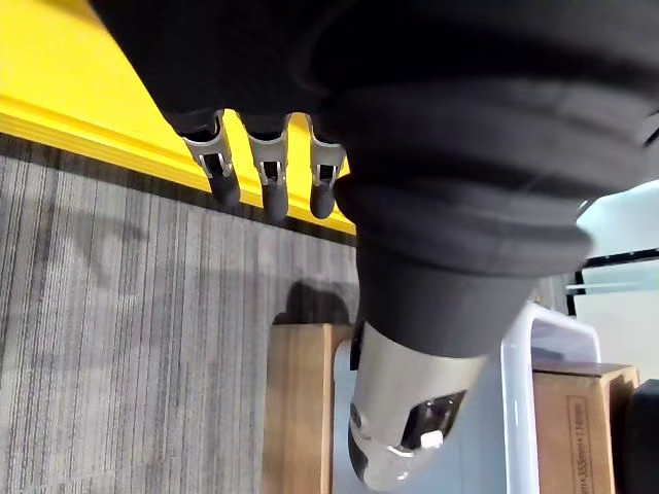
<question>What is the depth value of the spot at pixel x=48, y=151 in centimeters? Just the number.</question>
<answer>47.5</answer>
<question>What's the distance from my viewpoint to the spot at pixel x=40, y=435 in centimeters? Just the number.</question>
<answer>42.5</answer>
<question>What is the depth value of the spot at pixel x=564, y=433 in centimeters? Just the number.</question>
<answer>30.4</answer>
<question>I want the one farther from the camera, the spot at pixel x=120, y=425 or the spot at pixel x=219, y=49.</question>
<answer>spot at pixel x=120, y=425</answer>
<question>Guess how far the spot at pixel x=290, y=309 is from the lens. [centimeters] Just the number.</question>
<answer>71.9</answer>
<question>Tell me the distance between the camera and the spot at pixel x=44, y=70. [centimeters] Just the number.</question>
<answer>31.3</answer>
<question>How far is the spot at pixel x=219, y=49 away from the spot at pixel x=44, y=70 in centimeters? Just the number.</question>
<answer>40.1</answer>
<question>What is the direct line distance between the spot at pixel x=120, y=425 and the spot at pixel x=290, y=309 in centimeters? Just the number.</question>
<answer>35.8</answer>
